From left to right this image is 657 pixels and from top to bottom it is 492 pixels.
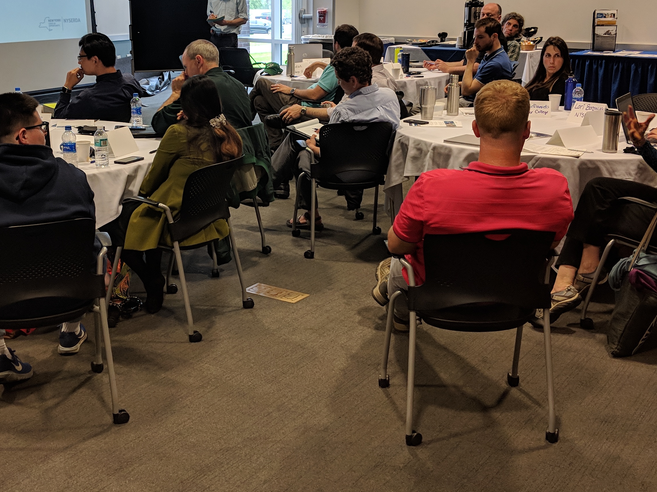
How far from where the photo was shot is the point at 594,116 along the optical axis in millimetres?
4647

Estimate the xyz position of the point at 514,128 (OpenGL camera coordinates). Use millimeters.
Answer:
(623, 399, -2810)

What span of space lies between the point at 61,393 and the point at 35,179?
95 centimetres

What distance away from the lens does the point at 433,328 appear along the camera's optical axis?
160 inches

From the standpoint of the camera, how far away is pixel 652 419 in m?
3.22

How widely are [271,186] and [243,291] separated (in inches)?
30.7

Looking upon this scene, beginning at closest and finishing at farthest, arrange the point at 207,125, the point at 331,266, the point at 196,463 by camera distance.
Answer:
the point at 196,463
the point at 207,125
the point at 331,266

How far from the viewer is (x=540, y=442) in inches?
120

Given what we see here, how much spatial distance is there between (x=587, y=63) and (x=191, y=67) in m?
5.96

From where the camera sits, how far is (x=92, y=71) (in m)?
4.86

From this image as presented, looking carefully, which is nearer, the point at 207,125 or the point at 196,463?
the point at 196,463

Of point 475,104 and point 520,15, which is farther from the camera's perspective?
point 520,15

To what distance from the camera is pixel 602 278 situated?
14.4ft

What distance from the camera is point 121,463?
2789 mm

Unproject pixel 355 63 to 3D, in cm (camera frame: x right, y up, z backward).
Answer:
(15, 106, -472)

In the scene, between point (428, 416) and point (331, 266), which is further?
point (331, 266)

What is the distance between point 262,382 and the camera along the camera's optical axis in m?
3.40

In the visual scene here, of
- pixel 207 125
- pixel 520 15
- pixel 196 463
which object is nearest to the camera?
pixel 196 463

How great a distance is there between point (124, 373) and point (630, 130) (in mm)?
2508

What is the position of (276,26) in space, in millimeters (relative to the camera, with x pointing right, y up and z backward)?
(-838, 3557, -13032)

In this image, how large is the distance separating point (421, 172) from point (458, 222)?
195 centimetres

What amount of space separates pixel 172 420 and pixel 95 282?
1.98ft

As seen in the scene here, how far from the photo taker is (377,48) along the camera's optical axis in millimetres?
5774
